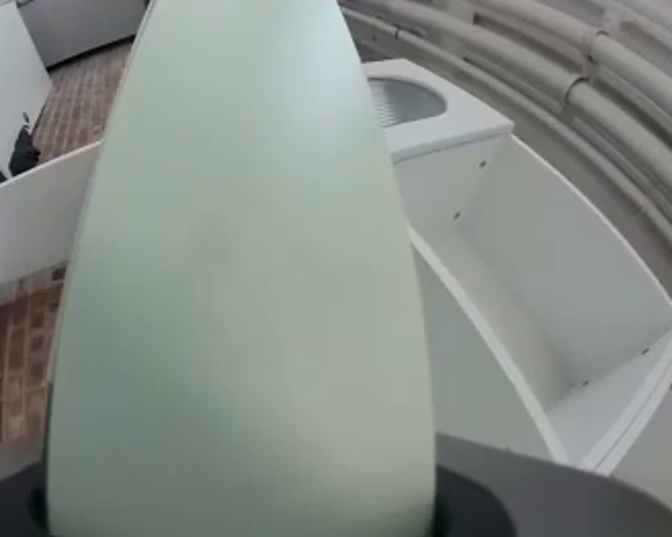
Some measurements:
viewer distance to the board at (x=238, y=345)	4.8 centimetres
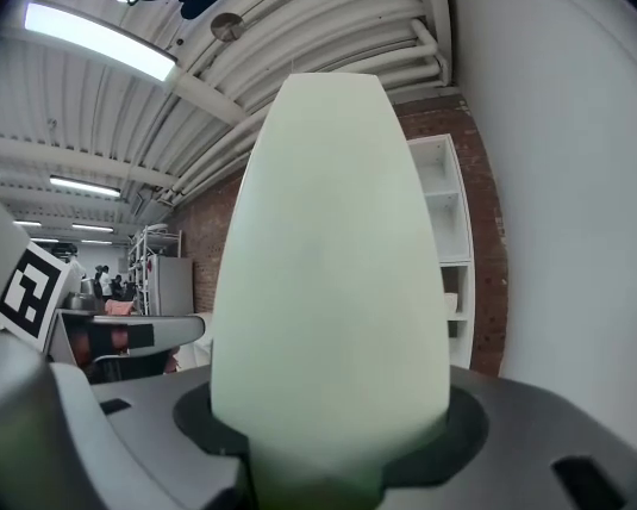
viewer distance to the board at (x=333, y=285)	5.0 centimetres
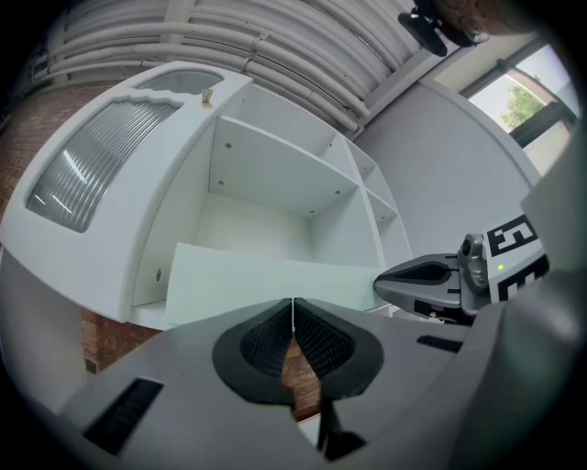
viewer distance to the board at (x=267, y=274)	11.7 centimetres
